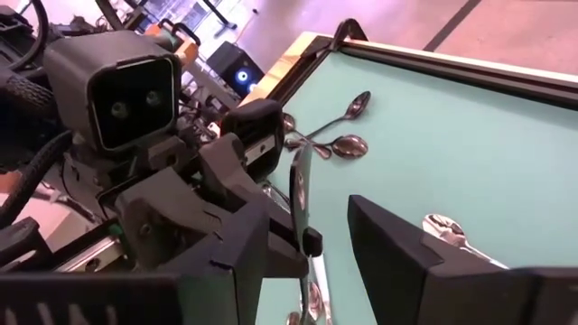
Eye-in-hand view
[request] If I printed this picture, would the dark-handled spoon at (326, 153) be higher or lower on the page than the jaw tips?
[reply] higher
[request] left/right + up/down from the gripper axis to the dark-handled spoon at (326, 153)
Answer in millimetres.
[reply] right by 50 mm / down by 95 mm
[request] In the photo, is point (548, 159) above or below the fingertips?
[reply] above
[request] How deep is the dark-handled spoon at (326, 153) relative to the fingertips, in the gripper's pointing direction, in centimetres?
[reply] 34.9 cm
